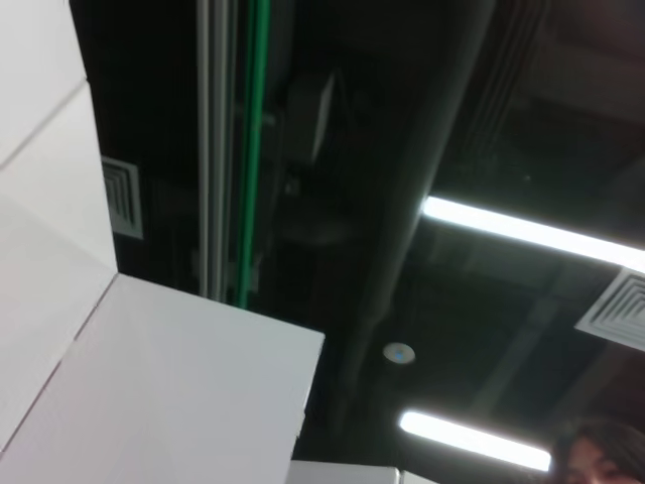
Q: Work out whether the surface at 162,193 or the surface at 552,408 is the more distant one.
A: Probably the surface at 552,408.
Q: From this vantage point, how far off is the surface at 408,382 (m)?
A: 3.37 m or so.
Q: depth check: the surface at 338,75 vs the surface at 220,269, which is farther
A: The surface at 220,269 is more distant.
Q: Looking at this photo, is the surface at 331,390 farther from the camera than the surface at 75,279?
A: yes
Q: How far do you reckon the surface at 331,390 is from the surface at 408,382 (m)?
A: I get 0.48 m.
